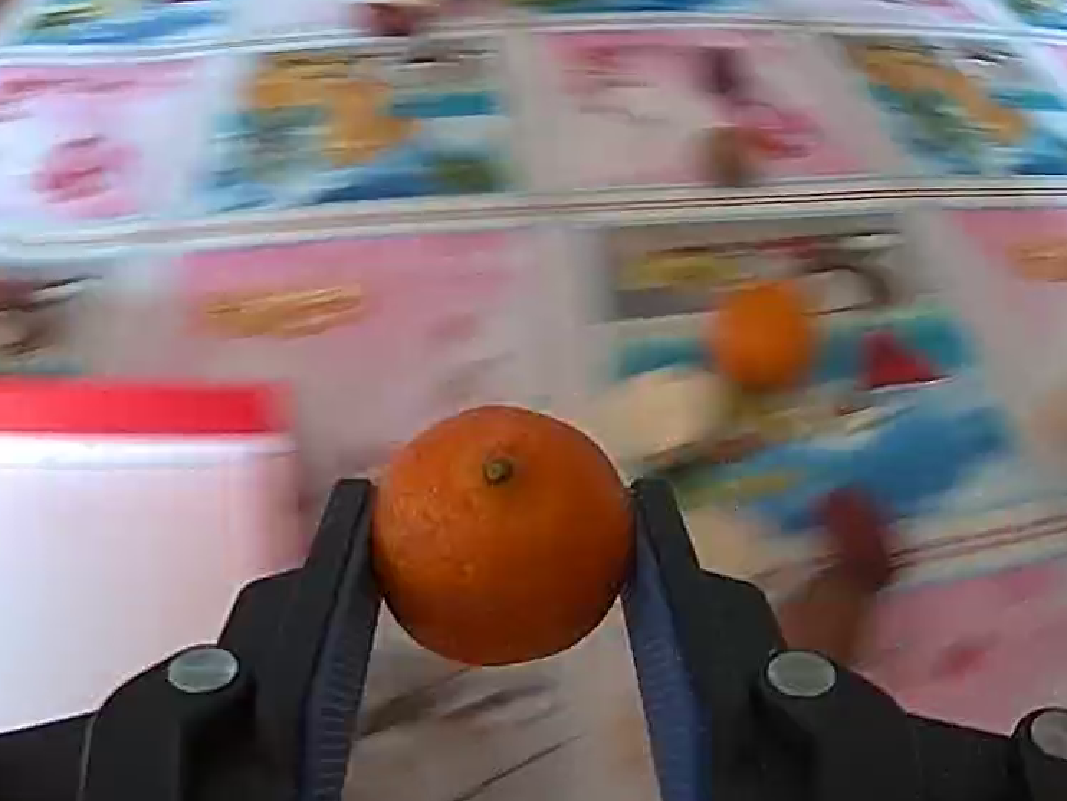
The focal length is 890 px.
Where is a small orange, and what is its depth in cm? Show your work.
Position in the image: (764, 332)
Opposite edges: (763, 282), (763, 390)
Apparent span = 390 - 282 = 108 px
Real span ~ 3.1 cm
Depth = focal length * real span / apparent span = 890 * 3.1 / 108 = 25.5 cm
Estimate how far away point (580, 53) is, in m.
0.39
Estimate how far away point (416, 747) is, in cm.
17.8
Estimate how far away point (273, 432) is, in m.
0.22
